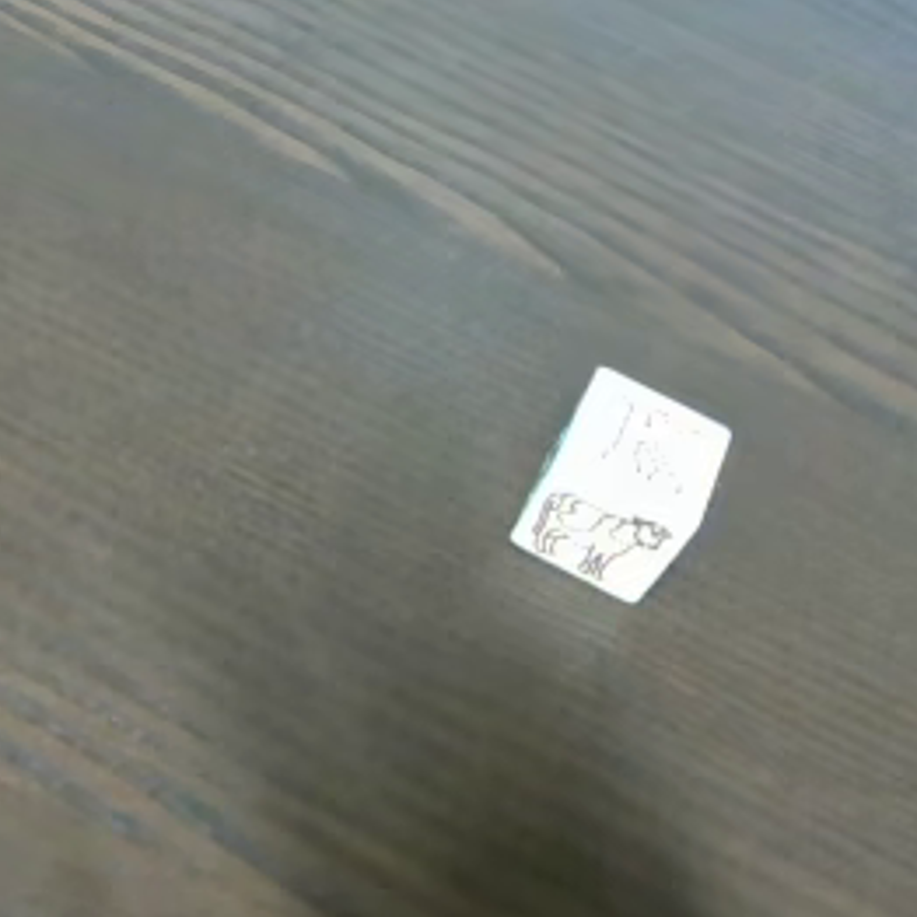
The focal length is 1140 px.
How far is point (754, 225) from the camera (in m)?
0.318
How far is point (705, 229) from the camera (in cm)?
31.1
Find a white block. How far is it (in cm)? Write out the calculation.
Pixel: (628, 481)
Opposite edges: (582, 575), (670, 400)
Apparent size = √((670 - 582)² + (575 - 400)²) = 196 px
Physical size ≈ 3.9 cm
Depth = focal length · physical size / apparent size = 1140 · 3.9 / 196 = 22.7 cm
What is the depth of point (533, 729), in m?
0.220
